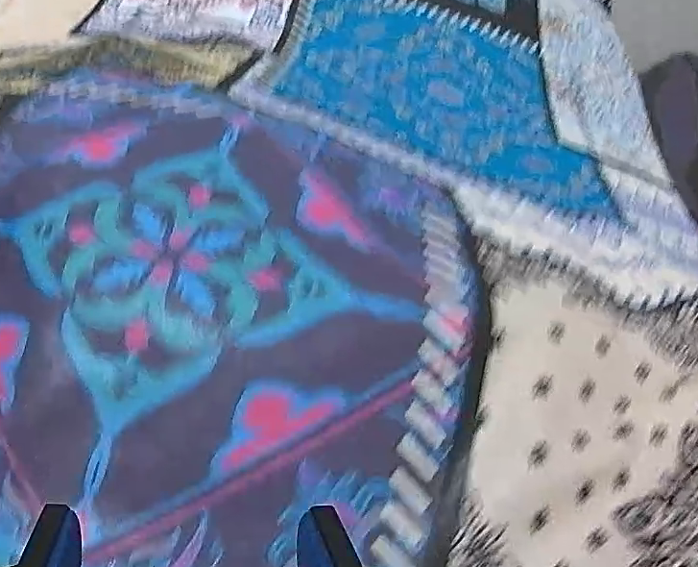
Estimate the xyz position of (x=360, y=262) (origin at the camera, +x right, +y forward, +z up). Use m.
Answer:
(0.004, 0.202, 0.007)

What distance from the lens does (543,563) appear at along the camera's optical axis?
16.0 cm

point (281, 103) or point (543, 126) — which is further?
point (543, 126)

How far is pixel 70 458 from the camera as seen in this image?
150mm

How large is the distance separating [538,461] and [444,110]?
1.025ft

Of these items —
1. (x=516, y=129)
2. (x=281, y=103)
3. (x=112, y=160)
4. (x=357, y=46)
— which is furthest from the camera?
(x=357, y=46)

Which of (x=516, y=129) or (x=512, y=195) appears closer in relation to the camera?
(x=512, y=195)

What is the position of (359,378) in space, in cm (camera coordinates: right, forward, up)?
(0.3, 17.5, -2.8)

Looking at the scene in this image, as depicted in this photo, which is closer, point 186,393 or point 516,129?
point 186,393

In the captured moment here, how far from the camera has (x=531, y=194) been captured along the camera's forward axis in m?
0.365

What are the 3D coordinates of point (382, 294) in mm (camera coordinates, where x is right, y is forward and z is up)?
(11, 192, -3)

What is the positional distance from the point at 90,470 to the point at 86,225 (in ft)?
0.271

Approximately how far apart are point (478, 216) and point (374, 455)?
0.141 m

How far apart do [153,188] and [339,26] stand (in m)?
0.345

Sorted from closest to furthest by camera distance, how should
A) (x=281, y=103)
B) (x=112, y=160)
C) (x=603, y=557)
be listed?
(x=603, y=557) → (x=112, y=160) → (x=281, y=103)

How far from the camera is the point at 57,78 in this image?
253 mm

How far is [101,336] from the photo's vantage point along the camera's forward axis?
0.165 metres

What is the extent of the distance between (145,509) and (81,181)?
0.119 m

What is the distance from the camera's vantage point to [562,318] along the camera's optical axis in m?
0.205

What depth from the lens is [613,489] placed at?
174mm

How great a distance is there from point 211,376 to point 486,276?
10.5 centimetres

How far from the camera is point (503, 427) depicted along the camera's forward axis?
0.585ft

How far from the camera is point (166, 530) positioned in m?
0.148
